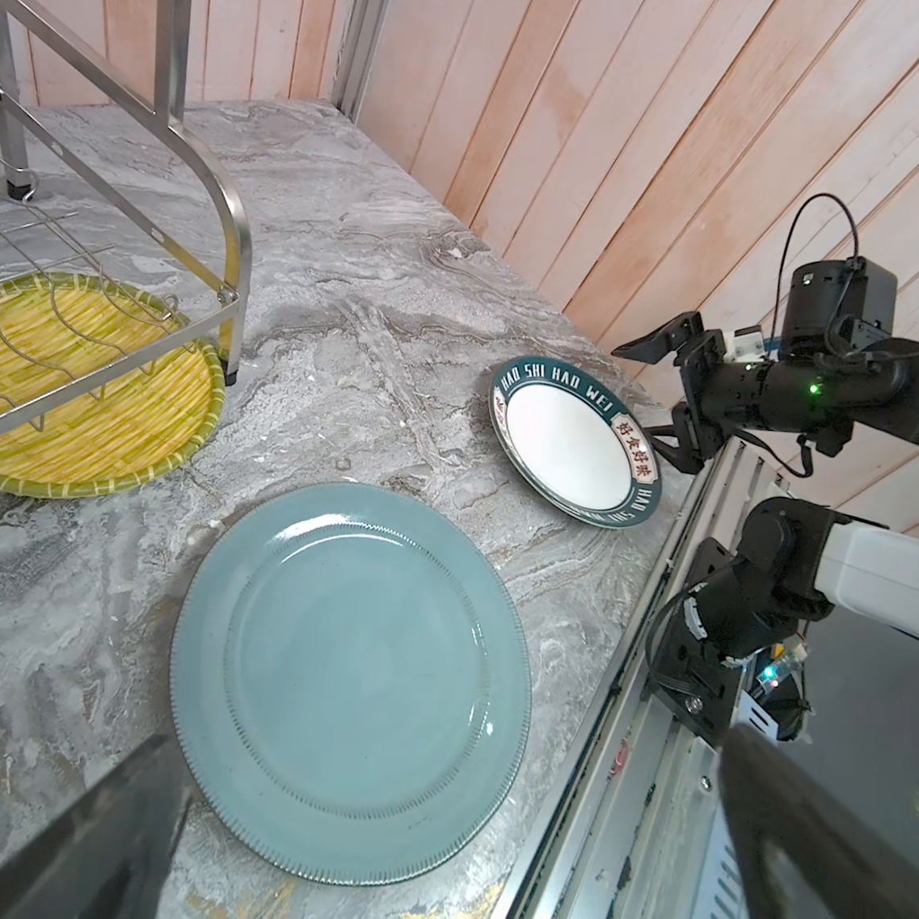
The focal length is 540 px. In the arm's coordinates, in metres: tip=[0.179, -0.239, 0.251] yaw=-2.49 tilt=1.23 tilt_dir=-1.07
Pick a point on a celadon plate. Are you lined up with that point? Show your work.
Celadon plate: pixel (347, 638)
Where the gripper would land if lowered vertically: (249, 903)
Offset right in the image ≈ 0.032 m
Offset up in the image ≈ 0.124 m
Image right, in the arm's axes = (cos(yaw), sin(yaw)) = (cos(-2.49), sin(-2.49)) = (-0.795, -0.606)
Image up, in the arm's axes = (-sin(yaw), cos(yaw)) = (0.606, -0.795)
Move = offset right · image right + offset up · image up = 0.032 · (-0.795, -0.606) + 0.124 · (0.606, -0.795) = (0.050, -0.118) m
Target = tip + move = (0.179, -0.239) + (0.050, -0.118) = (0.229, -0.357) m
Distance to move = √(0.050² + (-0.118)²) = 0.128 m
Lined up (within 0.02 m)? 0.128 ≥ 0.02, so no
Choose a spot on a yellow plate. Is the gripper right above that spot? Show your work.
Yellow plate: pixel (68, 318)
Where the gripper would land if lowered vertically: (249, 903)
Offset right in the image ≈ -0.197 m
Offset up in the image ≈ 0.302 m
Image right, in the arm's axes = (cos(yaw), sin(yaw)) = (cos(-2.49), sin(-2.49)) = (-0.795, -0.606)
Image up, in the arm's axes = (-sin(yaw), cos(yaw)) = (0.606, -0.795)
Move = offset right · image right + offset up · image up = -0.197 · (-0.795, -0.606) + 0.302 · (0.606, -0.795) = (0.340, -0.121) m
Target = tip + move = (0.179, -0.239) + (0.340, -0.121) = (0.519, -0.360) m
Distance to move = √(0.340² + (-0.121)²) = 0.361 m
Lined up (within 0.02 m)? 0.361 ≥ 0.02, so no
